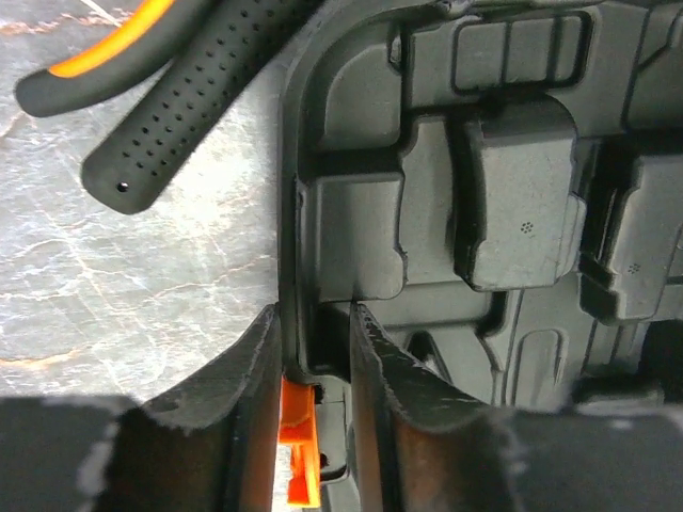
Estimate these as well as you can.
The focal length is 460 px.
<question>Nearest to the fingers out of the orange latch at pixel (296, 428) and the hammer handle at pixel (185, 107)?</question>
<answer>The orange latch.</answer>
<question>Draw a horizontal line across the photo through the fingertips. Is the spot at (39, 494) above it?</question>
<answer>No.</answer>
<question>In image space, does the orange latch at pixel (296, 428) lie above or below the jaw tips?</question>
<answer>Below.</answer>
